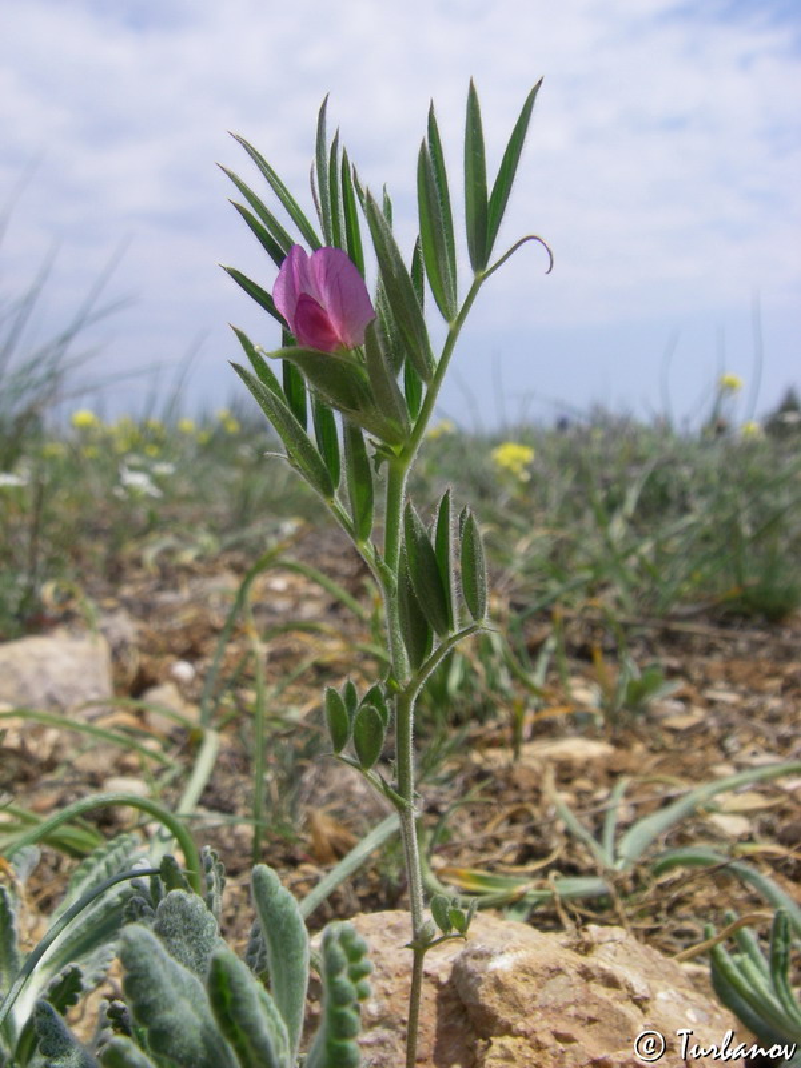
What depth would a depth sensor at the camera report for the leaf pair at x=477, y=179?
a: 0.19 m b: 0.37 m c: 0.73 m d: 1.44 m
a
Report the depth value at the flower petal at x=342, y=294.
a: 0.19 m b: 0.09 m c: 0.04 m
a
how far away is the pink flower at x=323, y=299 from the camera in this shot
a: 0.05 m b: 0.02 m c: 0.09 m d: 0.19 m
d
